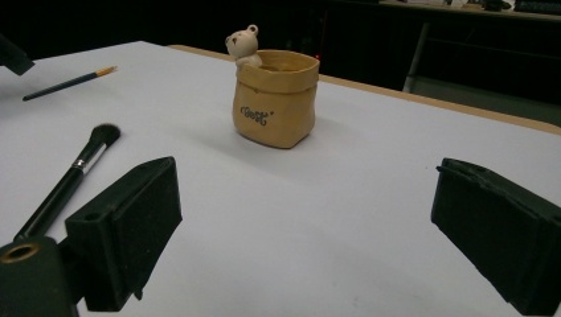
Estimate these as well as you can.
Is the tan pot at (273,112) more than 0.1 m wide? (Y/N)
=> N
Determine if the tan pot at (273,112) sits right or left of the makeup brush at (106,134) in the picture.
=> right
